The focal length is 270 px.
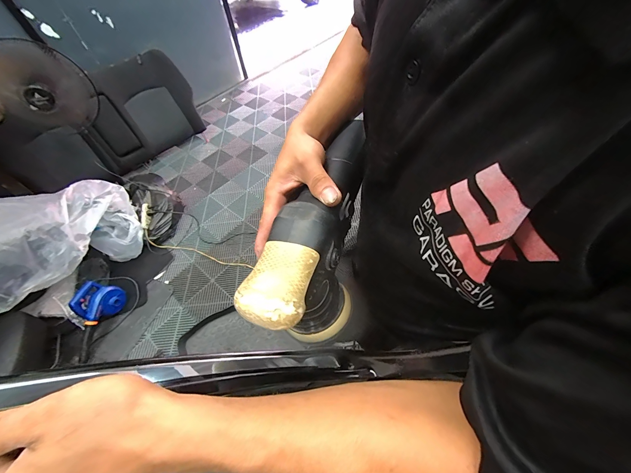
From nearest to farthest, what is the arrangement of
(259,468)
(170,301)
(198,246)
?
(259,468) < (170,301) < (198,246)

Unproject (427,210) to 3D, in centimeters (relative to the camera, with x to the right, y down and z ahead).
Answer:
(6.9, -1.6, 16.9)

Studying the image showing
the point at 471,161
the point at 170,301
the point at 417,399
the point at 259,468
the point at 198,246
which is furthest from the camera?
the point at 198,246

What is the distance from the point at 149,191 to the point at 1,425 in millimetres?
1709

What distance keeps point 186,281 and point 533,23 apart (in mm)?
1610

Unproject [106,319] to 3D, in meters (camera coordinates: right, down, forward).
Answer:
(-1.036, 0.413, 1.353)

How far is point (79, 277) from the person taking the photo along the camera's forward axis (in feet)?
4.817

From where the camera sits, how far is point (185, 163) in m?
2.049

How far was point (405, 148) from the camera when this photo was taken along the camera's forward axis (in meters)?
0.179

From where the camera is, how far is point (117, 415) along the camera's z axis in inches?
6.54

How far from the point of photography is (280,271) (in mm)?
232

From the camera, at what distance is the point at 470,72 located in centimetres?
13.0

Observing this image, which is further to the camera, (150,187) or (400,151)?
(150,187)

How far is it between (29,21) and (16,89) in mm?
609

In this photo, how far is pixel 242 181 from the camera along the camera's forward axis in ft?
6.249

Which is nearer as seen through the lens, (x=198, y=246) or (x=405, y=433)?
(x=405, y=433)

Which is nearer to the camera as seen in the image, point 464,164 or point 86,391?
point 464,164

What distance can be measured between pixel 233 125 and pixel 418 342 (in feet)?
7.797

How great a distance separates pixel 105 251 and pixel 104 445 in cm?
163.3

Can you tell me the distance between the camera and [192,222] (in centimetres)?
166.6

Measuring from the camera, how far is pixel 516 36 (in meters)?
0.111

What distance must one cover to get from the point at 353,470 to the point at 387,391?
5.4 centimetres

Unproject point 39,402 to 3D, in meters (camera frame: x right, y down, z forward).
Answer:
(-0.166, 0.100, 0.164)
